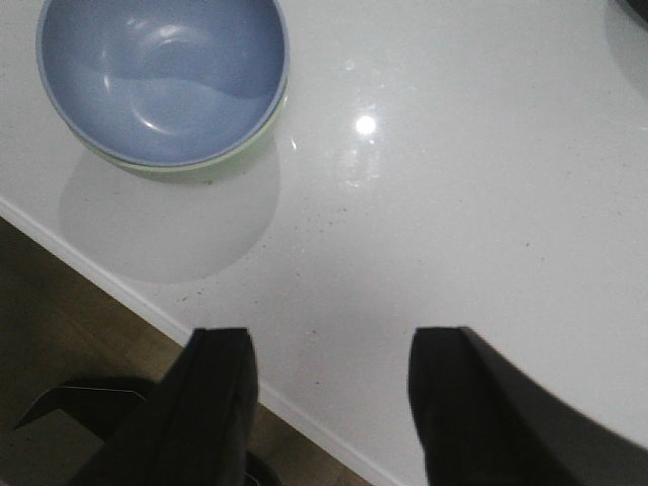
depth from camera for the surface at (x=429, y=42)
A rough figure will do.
38 centimetres
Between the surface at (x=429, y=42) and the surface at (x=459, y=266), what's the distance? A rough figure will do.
18 centimetres
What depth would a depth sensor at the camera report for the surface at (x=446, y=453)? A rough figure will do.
9 centimetres
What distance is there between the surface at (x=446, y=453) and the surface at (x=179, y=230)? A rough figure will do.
26 centimetres
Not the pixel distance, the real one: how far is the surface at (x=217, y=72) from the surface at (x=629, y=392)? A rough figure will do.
32 centimetres
